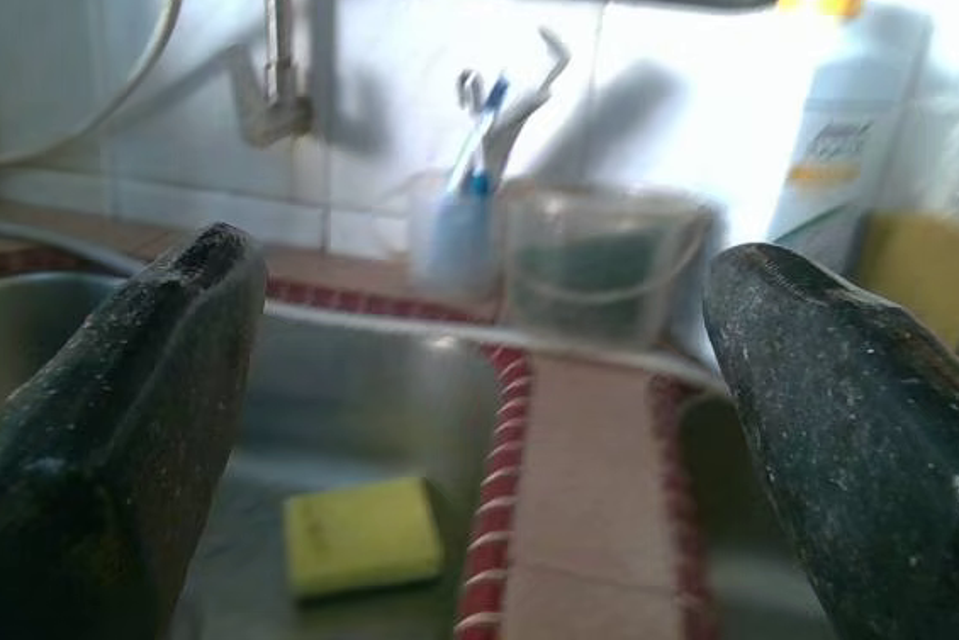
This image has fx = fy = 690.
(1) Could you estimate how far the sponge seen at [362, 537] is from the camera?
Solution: The camera is 0.443 m from the sponge seen at [362, 537].
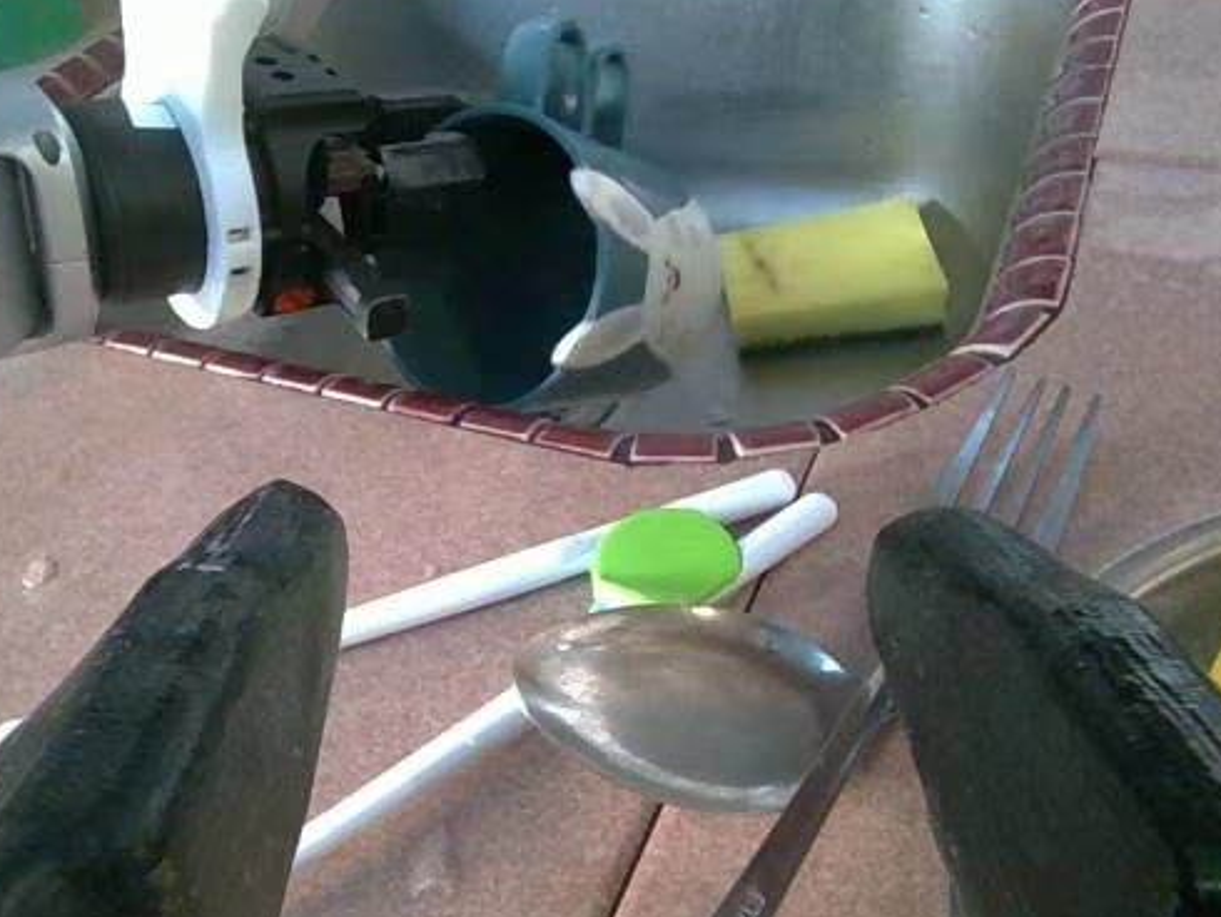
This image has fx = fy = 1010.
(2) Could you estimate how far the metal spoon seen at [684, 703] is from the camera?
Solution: The camera is 0.154 m from the metal spoon seen at [684, 703].
